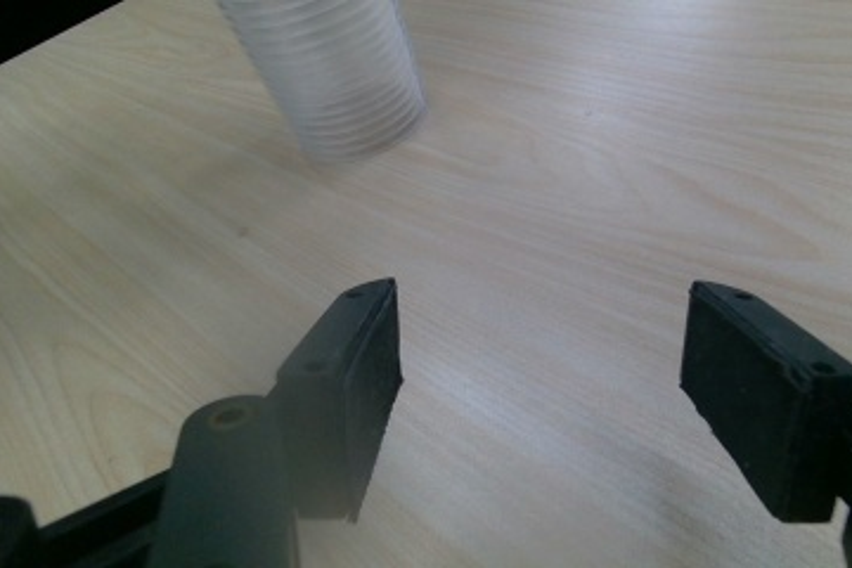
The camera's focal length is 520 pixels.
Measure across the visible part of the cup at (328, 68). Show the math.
Real size ~ 6.3 cm
Edges: (268, 85), (407, 46)
Size in the image = sqrt((407 - 268)**2 + (85 - 46)**2) = 144 px
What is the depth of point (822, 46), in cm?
22.8
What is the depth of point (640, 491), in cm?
12.9
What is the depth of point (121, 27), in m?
0.43
